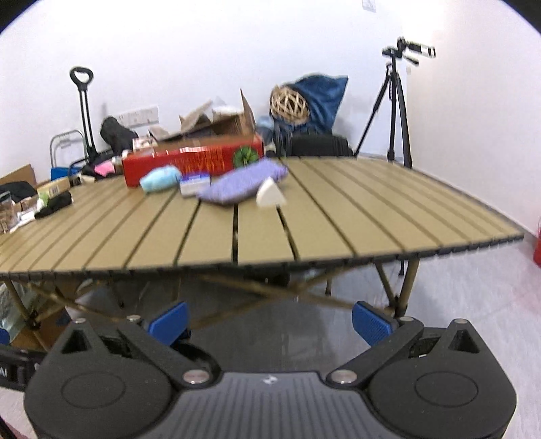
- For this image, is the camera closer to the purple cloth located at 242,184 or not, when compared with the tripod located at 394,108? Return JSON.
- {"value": true}
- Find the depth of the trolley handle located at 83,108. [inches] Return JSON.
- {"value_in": 29.9}
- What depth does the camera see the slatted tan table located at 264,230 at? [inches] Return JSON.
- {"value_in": 11.4}
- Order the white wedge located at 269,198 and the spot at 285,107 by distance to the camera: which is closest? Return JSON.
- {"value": "white wedge located at 269,198"}
